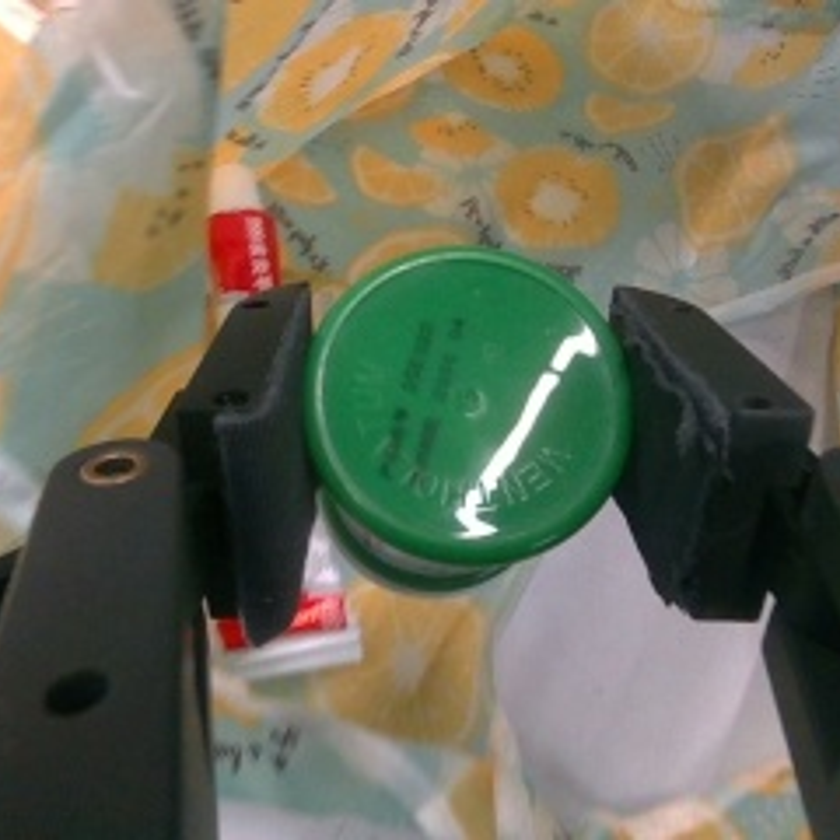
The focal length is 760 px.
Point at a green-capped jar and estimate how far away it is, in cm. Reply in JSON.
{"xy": [467, 418], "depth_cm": 9.9}
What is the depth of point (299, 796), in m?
0.162
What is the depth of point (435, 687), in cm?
20.2
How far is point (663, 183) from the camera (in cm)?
26.9
